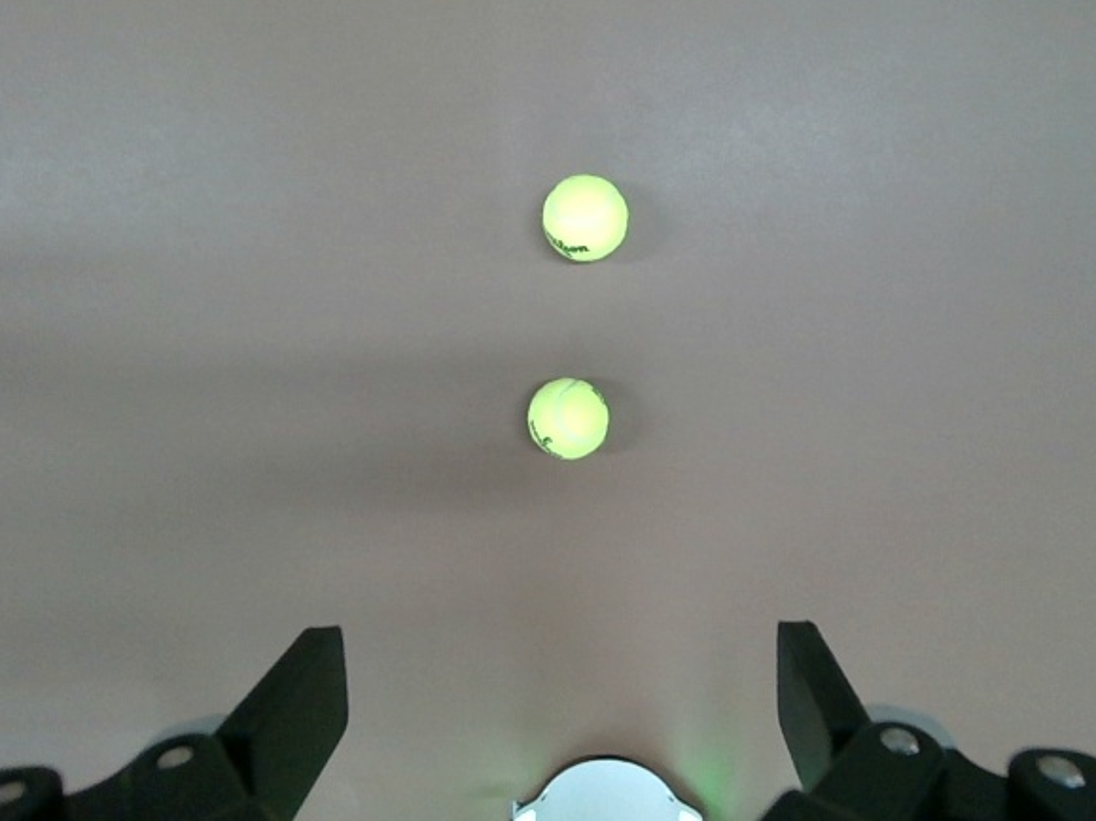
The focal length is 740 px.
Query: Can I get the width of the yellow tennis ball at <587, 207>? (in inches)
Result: About 2.6 inches.
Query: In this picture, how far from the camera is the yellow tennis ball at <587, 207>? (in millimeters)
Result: Approximately 562 millimeters.
